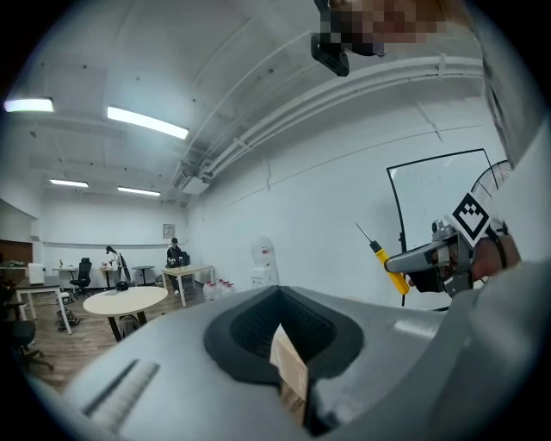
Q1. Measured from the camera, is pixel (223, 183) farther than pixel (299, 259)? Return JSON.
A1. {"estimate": true}

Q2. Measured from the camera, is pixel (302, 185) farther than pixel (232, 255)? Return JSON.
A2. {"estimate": false}

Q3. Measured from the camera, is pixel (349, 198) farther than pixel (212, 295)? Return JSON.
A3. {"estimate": false}

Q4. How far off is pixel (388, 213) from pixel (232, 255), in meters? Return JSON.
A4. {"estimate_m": 2.53}

